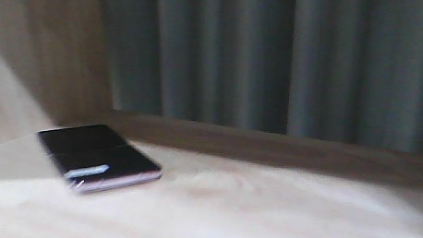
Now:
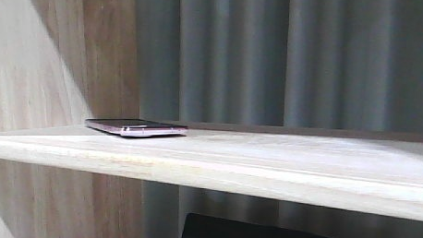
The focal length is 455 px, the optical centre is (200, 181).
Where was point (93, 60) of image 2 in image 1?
[44, 47]
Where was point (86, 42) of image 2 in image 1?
[31, 26]
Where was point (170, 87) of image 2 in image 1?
[148, 61]
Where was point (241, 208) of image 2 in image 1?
hidden
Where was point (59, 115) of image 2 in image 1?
[3, 127]
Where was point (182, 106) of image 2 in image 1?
[163, 85]
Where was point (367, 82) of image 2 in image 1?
[391, 67]
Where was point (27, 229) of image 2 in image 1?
out of view
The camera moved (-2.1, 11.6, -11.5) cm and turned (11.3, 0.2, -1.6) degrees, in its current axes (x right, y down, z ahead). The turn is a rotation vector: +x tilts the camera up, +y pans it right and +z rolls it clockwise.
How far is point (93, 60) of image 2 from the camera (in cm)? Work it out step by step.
In image 1: (44, 47)
Lens distortion: small
With the camera's turn undone = (44, 47) rotated by (-11.3, -0.2, 1.6) degrees = (51, 136)
Parallax in y = 136 - 60 = 76 px
Pixels from centre = 136 - 181 = -45 px
Depth = (focal length · move down - pixels from centre · move ahead) / parallax = (455 · 11.6 - (-45) · (-11.5)) / 76 = (5278 - 517.5) / 76 = 4760.5 / 76 = 62.6 cm
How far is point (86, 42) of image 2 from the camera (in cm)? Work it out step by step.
In image 1: (31, 26)
Lens distortion: small
With the camera's turn undone = (31, 26) rotated by (-11.3, -0.2, 1.6) degrees = (40, 116)
Parallax in y = 116 - 42 = 74 px
Pixels from centre = 116 - 181 = -65 px
Depth = (focal length · move down - pixels from centre · move ahead) / parallax = (455 · 11.6 - (-65) · (-11.5)) / 74 = (5278 - 747.5) / 74 = 4530.5 / 74 = 61.2 cm
